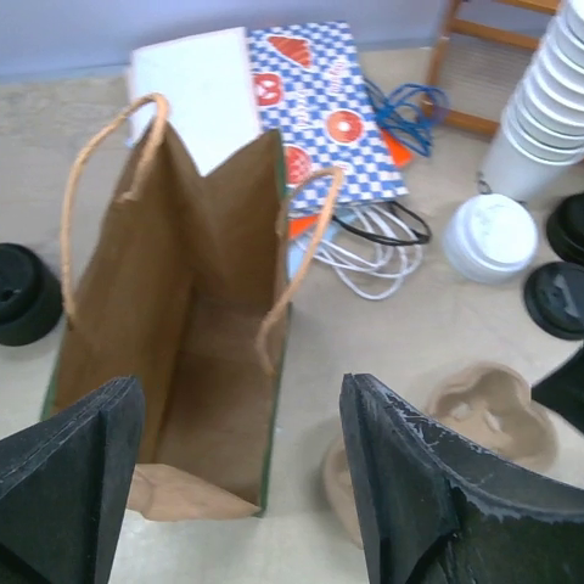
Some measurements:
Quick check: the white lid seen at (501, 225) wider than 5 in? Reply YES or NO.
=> NO
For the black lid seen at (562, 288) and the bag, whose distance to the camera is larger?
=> The black lid
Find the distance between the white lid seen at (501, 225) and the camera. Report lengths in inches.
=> 21.4 in
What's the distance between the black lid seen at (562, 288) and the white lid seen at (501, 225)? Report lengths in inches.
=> 3.8 in
